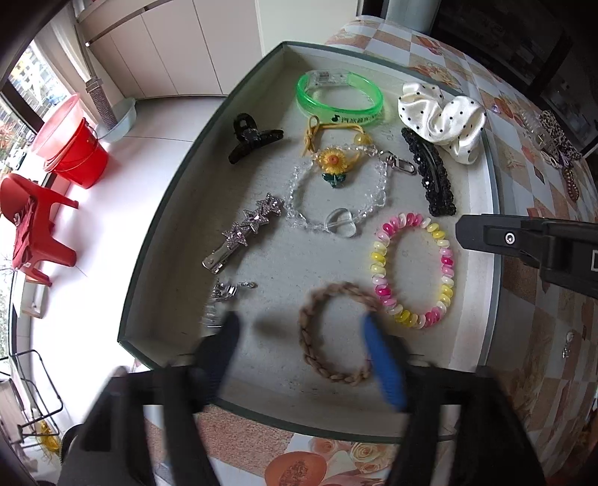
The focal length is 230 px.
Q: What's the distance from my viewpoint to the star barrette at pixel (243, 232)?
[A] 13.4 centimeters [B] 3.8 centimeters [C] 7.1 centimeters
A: [A]
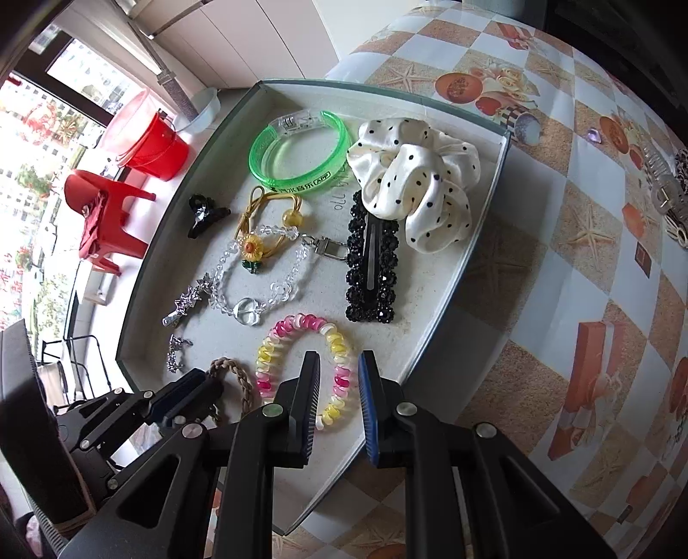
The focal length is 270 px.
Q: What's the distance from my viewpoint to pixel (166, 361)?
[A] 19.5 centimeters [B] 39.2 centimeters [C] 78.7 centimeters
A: [A]
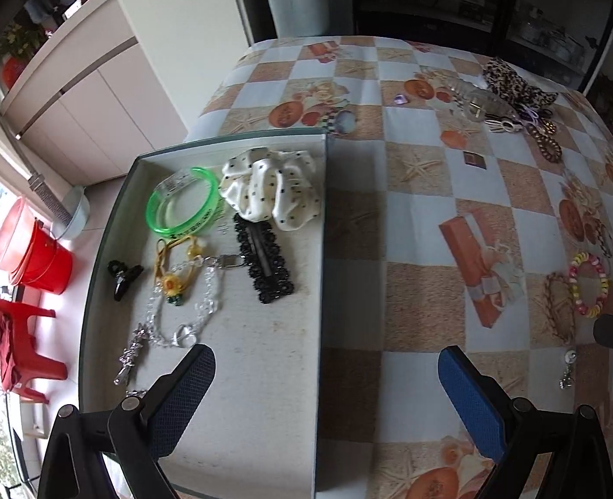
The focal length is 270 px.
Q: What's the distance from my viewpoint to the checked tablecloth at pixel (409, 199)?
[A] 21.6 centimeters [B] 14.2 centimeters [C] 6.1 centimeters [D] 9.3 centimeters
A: [A]
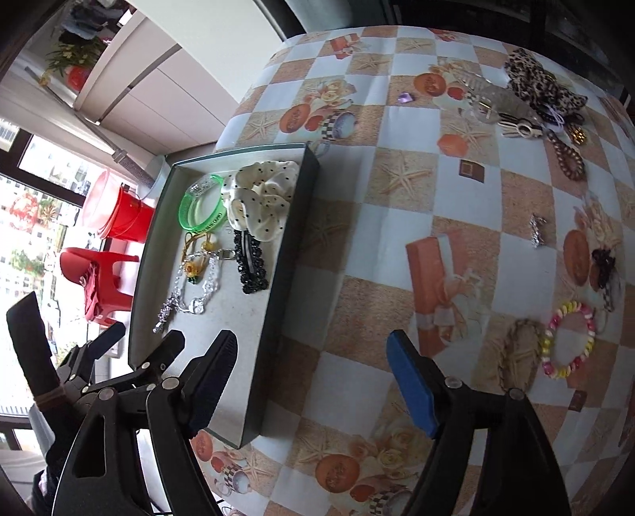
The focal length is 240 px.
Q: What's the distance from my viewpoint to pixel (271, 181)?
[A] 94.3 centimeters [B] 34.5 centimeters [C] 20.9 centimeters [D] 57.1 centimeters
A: [C]
